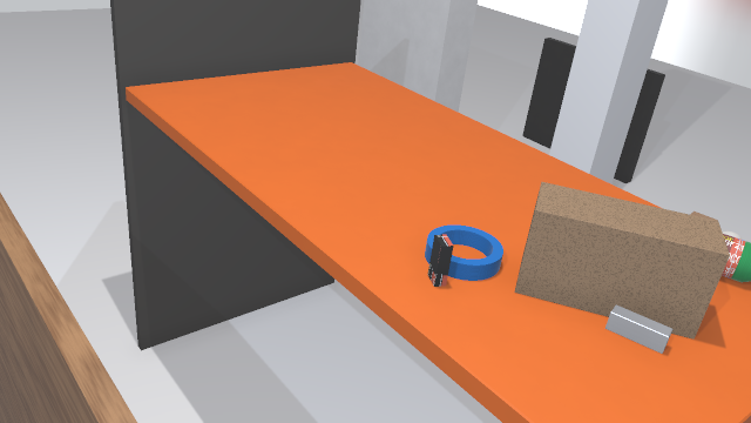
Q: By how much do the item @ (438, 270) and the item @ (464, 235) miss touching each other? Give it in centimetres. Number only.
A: 0.5
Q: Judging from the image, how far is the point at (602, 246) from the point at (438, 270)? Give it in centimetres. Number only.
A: 19.9
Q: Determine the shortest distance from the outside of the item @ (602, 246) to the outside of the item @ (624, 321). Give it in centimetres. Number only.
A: 0.7
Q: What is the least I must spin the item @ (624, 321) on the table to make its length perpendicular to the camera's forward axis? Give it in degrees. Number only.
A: 35
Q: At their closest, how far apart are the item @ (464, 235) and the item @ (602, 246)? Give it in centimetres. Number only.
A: 2.6
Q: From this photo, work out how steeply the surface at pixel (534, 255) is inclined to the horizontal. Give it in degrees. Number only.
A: 90
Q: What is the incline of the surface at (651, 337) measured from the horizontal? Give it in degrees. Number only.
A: 89
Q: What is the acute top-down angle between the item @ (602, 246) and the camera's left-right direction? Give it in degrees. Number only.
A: 18
